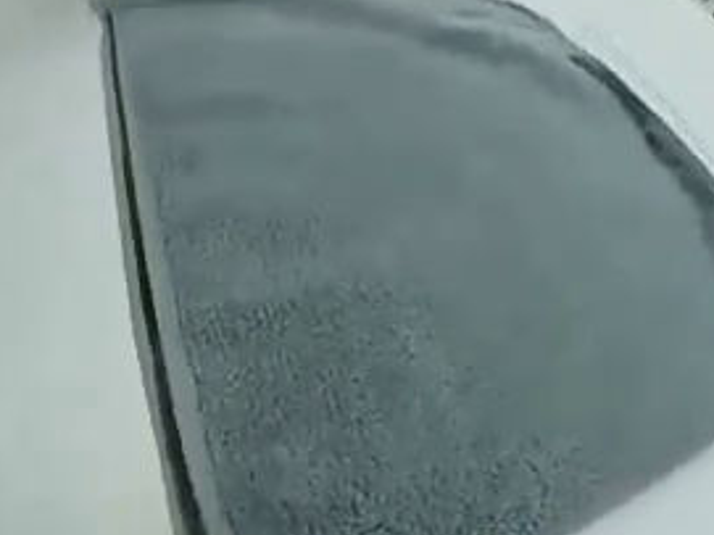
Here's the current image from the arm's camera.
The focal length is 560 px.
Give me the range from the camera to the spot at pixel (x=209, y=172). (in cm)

Seen from the camera, the spot at pixel (x=209, y=172) lies at a depth of 22.2 centimetres.

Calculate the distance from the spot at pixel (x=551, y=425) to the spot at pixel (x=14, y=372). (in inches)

The spot at pixel (x=551, y=425) and the spot at pixel (x=14, y=372) sit about 7.4 inches from each other.

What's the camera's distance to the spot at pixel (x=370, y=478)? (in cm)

The z-distance from the camera to the spot at pixel (x=370, y=478) is 16.4 centimetres.

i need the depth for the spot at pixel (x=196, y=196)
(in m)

The camera sees the spot at pixel (x=196, y=196) at a depth of 0.212 metres.

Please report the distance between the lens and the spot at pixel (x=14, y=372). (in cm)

Relative to the camera, the spot at pixel (x=14, y=372) sits at a depth of 15.0 centimetres.

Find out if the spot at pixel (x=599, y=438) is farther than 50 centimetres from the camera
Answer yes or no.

no

